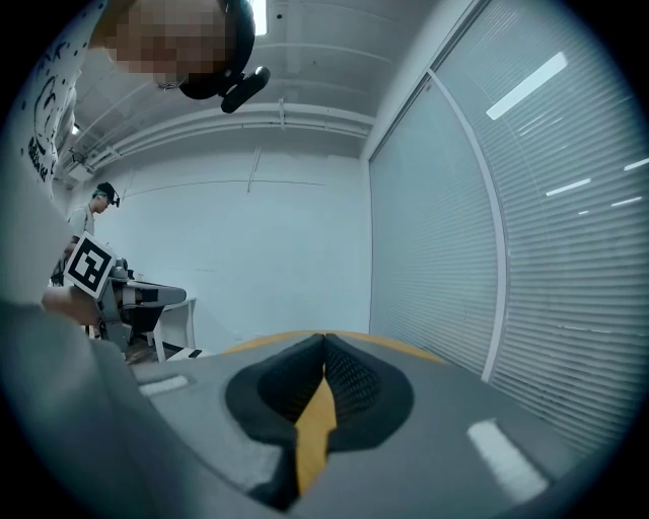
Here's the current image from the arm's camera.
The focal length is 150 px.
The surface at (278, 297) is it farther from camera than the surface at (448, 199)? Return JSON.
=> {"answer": true}
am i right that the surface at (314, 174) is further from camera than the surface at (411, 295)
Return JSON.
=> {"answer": true}
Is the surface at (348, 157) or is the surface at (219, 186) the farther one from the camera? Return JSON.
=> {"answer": "surface at (348, 157)"}
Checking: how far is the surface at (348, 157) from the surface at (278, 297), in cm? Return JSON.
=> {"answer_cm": 198}
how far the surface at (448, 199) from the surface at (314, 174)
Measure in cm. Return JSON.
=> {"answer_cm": 155}
